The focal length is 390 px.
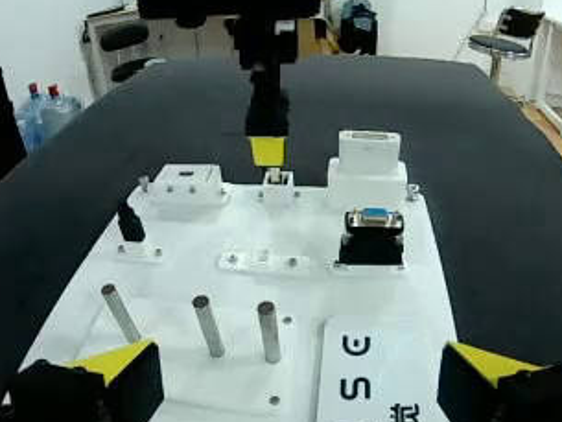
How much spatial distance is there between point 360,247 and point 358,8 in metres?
2.78

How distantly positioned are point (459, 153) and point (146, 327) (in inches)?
13.42

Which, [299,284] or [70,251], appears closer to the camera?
[299,284]

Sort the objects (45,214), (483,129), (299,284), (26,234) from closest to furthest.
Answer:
(299,284)
(26,234)
(45,214)
(483,129)

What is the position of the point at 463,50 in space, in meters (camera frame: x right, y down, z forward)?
(1.400, -1.241, 2.581)

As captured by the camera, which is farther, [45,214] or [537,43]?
[537,43]

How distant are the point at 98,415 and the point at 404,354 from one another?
166 mm

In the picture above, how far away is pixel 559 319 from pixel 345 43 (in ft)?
9.03

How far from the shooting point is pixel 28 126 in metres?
1.69

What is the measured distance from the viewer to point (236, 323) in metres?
0.21

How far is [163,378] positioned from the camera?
0.18m

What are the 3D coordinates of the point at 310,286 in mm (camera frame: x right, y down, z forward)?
(18, 47, 238)

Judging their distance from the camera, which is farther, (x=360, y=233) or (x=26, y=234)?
(x=26, y=234)

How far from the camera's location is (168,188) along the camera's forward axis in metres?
0.31

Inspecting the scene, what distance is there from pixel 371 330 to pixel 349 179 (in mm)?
118

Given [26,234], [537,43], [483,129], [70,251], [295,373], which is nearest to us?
[295,373]

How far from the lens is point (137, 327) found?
0.694ft

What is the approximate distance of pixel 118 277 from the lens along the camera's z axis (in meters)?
0.25

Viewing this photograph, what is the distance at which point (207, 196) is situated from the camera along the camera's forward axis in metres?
0.31

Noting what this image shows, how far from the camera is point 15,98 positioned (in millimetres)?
1779

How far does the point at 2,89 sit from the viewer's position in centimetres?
138.4

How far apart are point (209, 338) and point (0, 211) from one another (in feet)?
1.02

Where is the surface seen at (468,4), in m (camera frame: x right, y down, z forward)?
(1.403, -1.559, 2.380)
